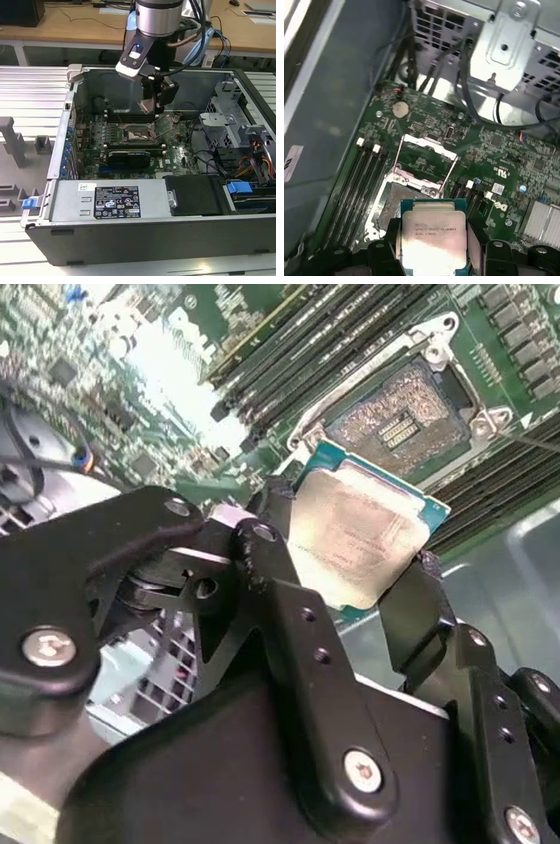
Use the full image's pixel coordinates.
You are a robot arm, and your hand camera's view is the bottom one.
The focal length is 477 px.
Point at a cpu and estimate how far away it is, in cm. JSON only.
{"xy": [364, 528], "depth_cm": 14.3}
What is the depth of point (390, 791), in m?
0.06
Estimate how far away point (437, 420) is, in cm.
24.3
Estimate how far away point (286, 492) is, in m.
0.13
